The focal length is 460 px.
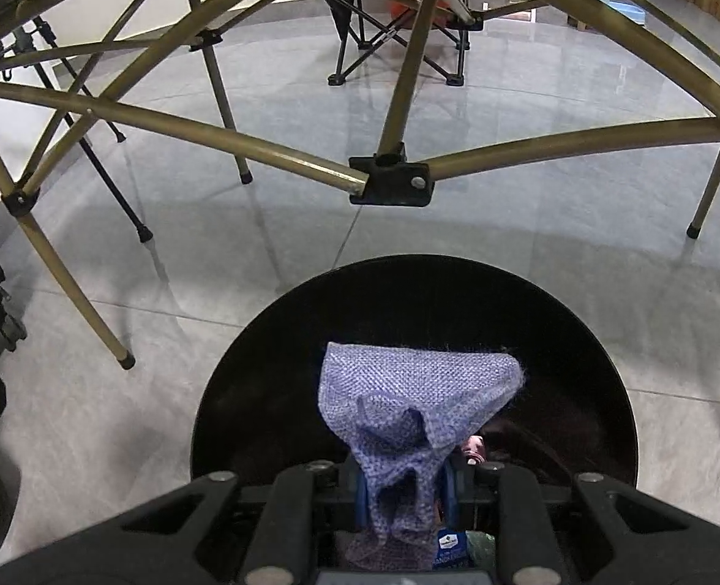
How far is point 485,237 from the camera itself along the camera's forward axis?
0.669 metres

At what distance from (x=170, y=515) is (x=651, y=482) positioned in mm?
502

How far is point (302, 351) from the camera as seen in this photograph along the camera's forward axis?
0.933 feet

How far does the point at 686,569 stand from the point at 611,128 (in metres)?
0.217

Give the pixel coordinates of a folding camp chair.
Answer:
(397, 31)

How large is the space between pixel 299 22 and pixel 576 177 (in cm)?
147.9

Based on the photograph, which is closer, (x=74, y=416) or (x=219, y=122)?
(x=74, y=416)

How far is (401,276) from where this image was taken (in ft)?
0.908

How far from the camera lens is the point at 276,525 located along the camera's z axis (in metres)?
0.068

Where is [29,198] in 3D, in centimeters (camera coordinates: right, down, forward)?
(-33.8, -10.5, 36.8)

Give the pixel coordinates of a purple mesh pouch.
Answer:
(410, 418)

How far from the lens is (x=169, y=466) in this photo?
48.8 cm

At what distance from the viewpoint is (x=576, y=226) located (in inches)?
26.15

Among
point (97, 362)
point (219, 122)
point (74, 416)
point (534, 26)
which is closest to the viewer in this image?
point (74, 416)

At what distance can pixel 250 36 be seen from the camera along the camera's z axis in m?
1.648

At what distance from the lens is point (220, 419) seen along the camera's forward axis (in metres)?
0.230

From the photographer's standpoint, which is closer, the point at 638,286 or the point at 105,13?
the point at 638,286

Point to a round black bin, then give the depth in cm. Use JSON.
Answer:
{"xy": [258, 350], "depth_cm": 25.7}

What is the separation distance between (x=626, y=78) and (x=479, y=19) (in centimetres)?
90.8

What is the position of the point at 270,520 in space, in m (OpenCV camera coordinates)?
(-0.016, 0.039, 0.071)
